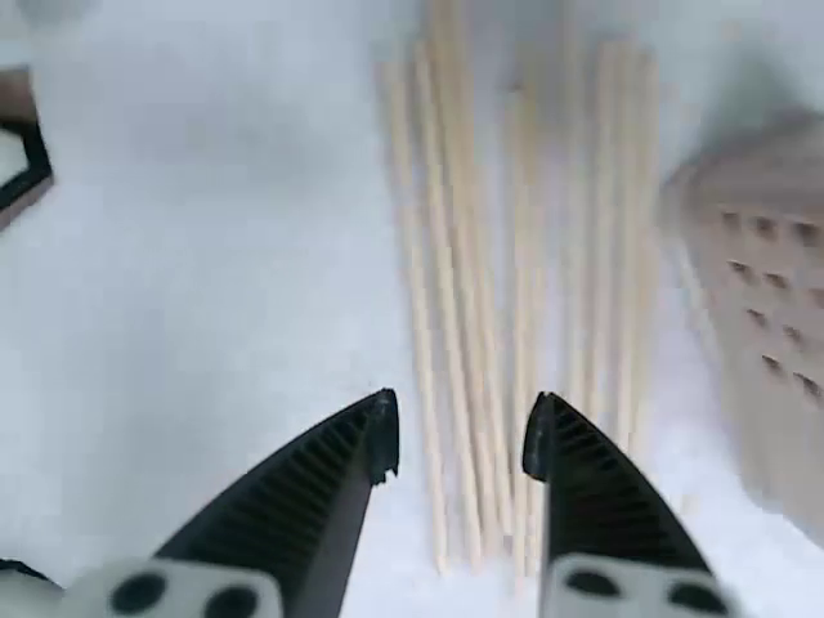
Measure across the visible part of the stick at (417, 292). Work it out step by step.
Real size: about 19.6 cm
Opposite edges: (392, 61), (447, 564)
Size in the image = sqrt((447 - 392)^2 + (564 - 61)^2) = 506 px
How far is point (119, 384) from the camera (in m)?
0.207
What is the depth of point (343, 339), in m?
0.211
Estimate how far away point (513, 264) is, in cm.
21.0
